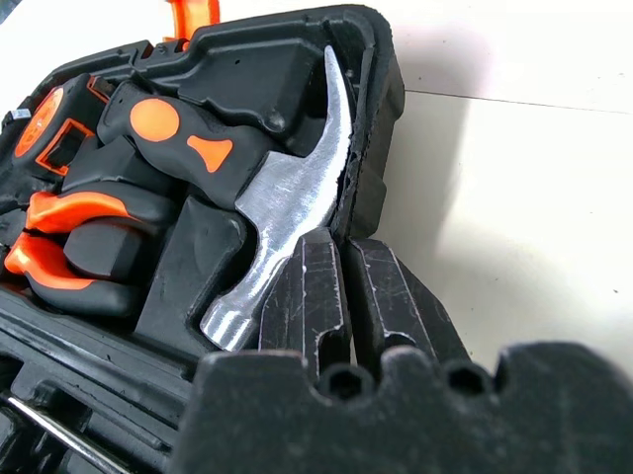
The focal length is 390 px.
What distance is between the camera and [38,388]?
13.8 cm

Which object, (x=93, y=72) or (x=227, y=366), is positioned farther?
(x=93, y=72)

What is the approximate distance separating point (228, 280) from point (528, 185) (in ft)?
0.33

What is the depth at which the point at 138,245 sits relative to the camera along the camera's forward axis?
0.14 meters

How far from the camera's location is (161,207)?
0.14 meters

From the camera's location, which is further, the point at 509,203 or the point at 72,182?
the point at 72,182

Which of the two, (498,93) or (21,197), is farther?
(21,197)

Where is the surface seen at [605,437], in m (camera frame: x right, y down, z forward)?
(0.030, 0.020, 0.039)

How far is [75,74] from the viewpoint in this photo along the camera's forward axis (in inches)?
8.54

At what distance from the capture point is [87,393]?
4.87 inches

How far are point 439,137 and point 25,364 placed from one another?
17.5 cm

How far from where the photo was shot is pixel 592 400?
42 millimetres

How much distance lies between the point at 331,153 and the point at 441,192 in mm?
45

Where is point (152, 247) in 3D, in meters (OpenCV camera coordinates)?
(-0.057, 0.004, 0.138)

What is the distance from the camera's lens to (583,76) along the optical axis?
13.1 cm

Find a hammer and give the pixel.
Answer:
(288,198)

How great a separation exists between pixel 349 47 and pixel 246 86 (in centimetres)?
3.9

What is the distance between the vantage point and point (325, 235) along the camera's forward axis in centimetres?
9.7
